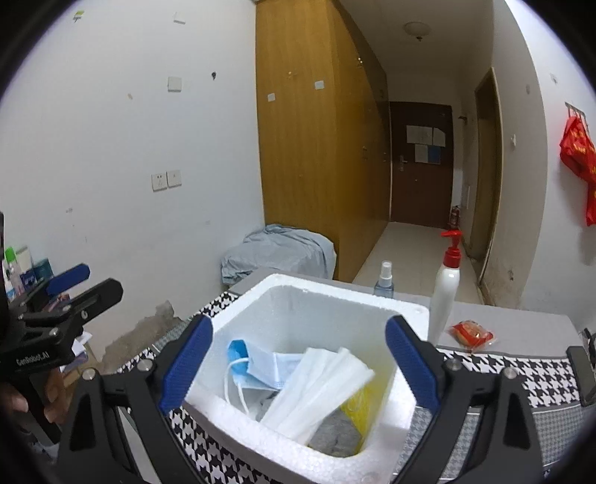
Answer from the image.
Question: Find the depth of point [178, 322].
Options: 67.3 cm | 114.0 cm | 39.7 cm
Answer: 114.0 cm

Question: Is the camera closer to point [245, 364] than to point [231, 280]?
Options: No | Yes
Answer: Yes

Question: Point [126, 291] is further than point [446, 282] by how much?
Options: 56.7 cm | 31.7 cm | 181.2 cm | 101.4 cm
Answer: 56.7 cm

Question: Where along the depth axis is point [445, 111], counting from the camera?
Options: 132.9 cm | 248.6 cm
Answer: 248.6 cm

Question: Please tell me the depth of point [287, 116] as seen from the camera.
Options: 31.5 cm | 131.9 cm | 64.4 cm
Answer: 131.9 cm

